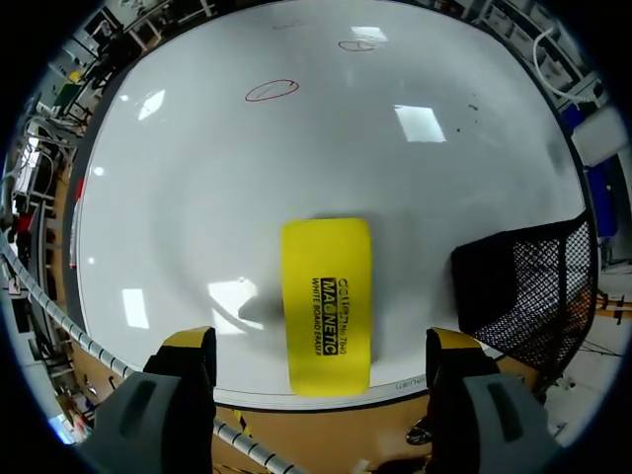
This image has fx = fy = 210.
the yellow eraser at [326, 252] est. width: 0.048 m
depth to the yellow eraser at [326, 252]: 0.111 m
